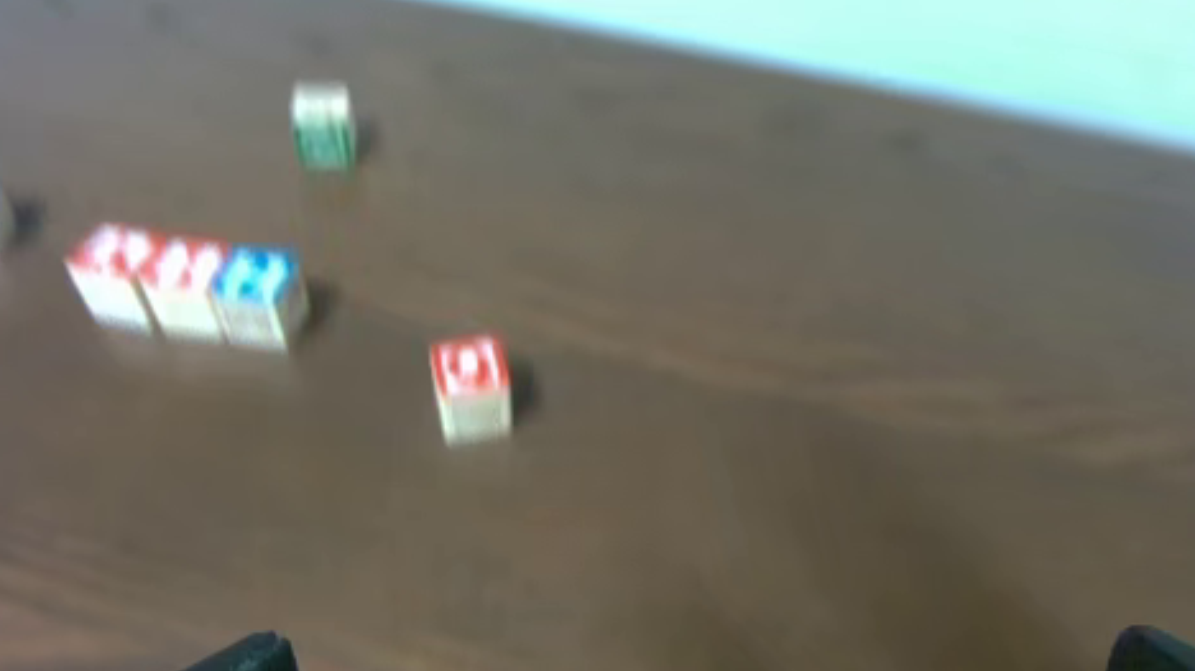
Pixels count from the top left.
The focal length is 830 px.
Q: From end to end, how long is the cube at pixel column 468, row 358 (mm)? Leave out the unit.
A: 46
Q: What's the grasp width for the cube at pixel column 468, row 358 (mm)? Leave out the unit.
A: 29
